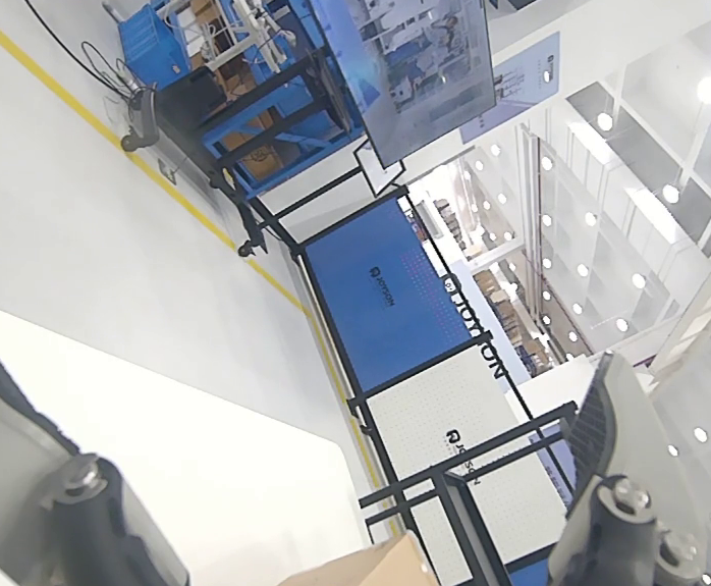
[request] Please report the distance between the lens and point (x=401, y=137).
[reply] 9.3 feet
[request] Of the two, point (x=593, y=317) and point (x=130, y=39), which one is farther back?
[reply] Point (x=593, y=317)
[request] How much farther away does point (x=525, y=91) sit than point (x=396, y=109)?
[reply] 2.8 feet
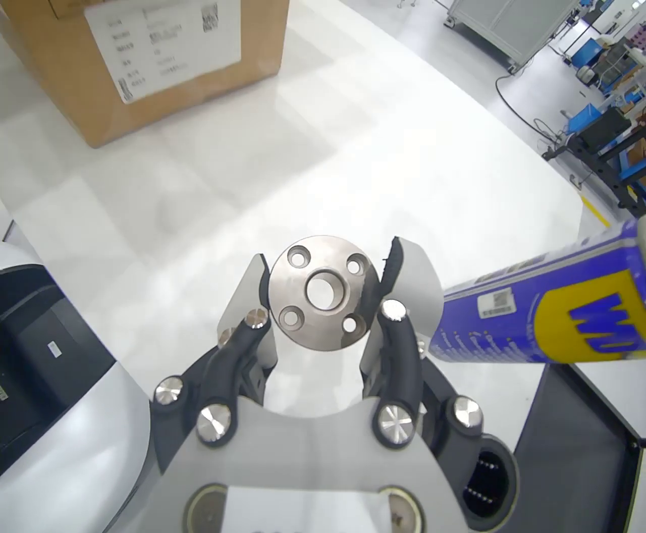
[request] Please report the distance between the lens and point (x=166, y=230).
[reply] 0.7 feet
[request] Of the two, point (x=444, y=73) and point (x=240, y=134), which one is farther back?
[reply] Point (x=444, y=73)
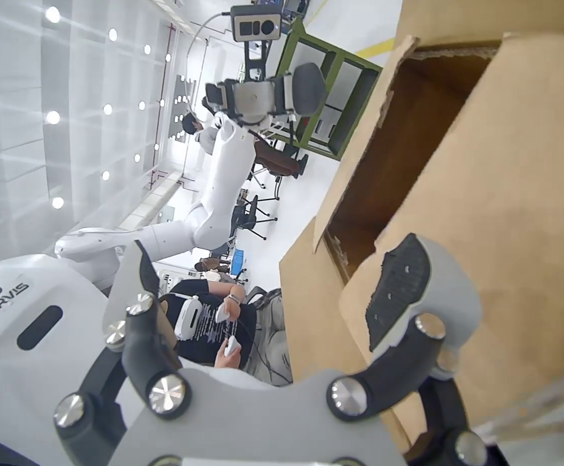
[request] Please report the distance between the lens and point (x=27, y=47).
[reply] 9.8 feet
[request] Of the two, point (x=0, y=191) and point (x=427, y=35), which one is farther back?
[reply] Point (x=0, y=191)
